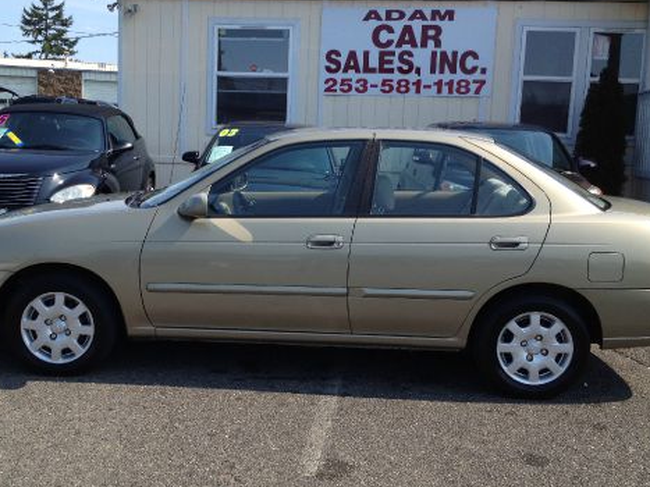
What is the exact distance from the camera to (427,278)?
4.79m

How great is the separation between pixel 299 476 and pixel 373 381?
1445 millimetres

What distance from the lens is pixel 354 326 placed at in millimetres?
4874

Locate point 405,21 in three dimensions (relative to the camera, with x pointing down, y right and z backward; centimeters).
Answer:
(-330, 120, -1245)

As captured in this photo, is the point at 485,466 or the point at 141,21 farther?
the point at 141,21

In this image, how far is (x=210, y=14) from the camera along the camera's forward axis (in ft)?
41.4

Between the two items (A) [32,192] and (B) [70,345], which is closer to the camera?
(B) [70,345]

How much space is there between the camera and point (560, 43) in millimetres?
12477

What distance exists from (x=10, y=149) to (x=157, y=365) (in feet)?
15.6

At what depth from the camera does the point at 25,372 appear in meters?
5.00

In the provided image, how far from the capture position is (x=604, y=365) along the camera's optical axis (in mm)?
5660

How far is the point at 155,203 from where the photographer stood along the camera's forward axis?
16.5ft

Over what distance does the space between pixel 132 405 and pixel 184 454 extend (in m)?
0.73

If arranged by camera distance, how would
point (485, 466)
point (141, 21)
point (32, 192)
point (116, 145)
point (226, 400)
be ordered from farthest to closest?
point (141, 21) > point (116, 145) > point (32, 192) > point (226, 400) > point (485, 466)

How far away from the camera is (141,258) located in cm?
483

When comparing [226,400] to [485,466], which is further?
[226,400]

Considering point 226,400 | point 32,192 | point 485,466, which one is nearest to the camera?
point 485,466

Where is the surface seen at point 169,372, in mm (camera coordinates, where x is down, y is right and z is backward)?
(806, -975, -5139)

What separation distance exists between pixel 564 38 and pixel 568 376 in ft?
28.7

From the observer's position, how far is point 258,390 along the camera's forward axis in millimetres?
4867

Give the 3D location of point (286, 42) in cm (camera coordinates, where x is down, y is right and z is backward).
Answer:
(-308, -60, -1270)

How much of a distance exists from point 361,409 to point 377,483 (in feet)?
3.00

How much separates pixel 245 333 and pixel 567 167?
18.5ft
